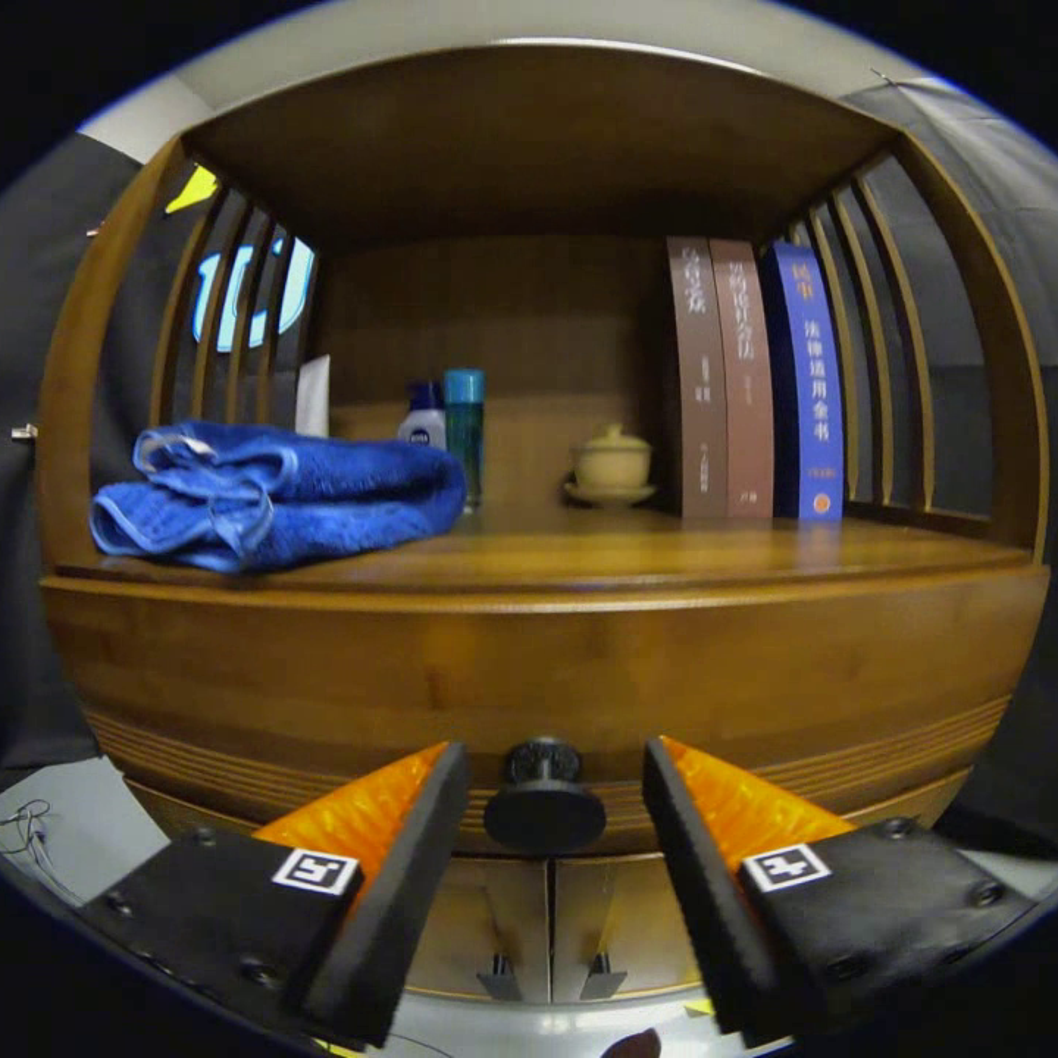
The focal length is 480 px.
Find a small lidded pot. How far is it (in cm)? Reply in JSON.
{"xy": [612, 463], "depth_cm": 40.4}
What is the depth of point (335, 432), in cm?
47.5
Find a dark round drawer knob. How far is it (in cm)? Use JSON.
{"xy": [545, 803], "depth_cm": 12.1}
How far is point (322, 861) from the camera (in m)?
0.06
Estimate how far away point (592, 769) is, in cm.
16.5
